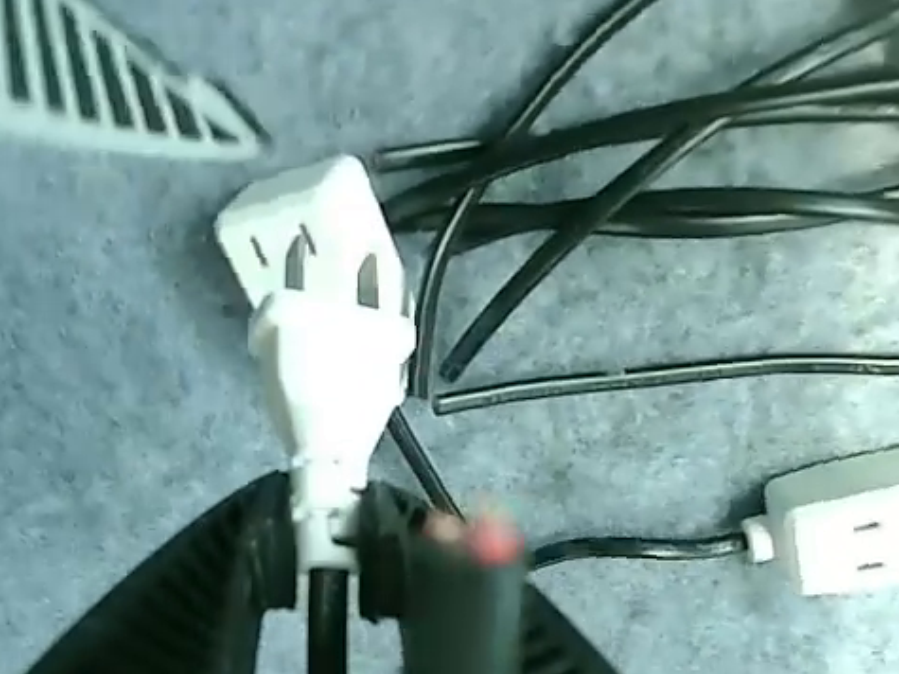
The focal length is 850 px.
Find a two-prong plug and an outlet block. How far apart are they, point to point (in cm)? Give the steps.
Two-prong plug: at (332, 377), depth: about 13.6 cm
Outlet block: at (879, 527), depth: about 20.7 cm
Offset across the image: about 13.3 cm
Depth offset = 20.7 - 13.6 = 7.1 cm
Distance = sqrt(offset across the image^2 + depth offset^2) = sqrt(13.3^2 + 7.1^2) = 15.1 cm
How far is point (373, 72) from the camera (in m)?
0.179
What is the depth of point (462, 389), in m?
0.211
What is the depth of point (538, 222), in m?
0.182
